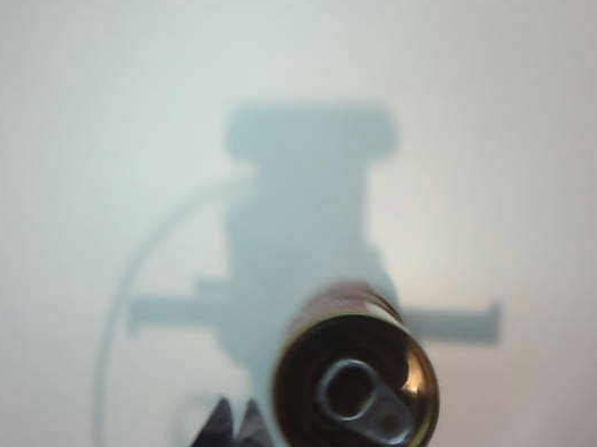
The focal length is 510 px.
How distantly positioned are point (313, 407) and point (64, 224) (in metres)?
0.193

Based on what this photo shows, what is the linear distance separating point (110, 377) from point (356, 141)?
7.39 inches

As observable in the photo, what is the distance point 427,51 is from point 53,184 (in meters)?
0.212

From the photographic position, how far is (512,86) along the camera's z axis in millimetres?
248

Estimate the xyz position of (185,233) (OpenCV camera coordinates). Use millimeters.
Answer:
(-61, 5, 278)

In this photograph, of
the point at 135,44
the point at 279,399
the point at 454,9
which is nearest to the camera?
the point at 279,399

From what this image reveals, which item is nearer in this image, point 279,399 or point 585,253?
point 279,399

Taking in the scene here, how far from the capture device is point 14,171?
0.948 ft

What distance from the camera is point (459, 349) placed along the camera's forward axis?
0.261 m

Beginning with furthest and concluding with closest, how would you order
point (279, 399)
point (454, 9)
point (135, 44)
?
point (135, 44) → point (454, 9) → point (279, 399)

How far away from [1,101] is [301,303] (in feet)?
0.664

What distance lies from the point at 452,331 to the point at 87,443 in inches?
8.26

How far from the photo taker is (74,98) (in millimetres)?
280

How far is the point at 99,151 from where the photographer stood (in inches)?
11.06

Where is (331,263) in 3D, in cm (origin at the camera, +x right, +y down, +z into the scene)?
(1.7, 2.1, 26.7)

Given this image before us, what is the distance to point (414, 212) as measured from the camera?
26.0 centimetres

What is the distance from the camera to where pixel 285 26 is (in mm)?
261

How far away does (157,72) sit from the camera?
0.272 meters

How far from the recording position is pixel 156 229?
0.918 ft

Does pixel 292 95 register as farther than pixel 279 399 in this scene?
Yes

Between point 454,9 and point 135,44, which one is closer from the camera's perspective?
point 454,9

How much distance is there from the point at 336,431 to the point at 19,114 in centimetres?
24.3

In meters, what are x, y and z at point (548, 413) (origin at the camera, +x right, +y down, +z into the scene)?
(0.121, 0.092, 0.256)
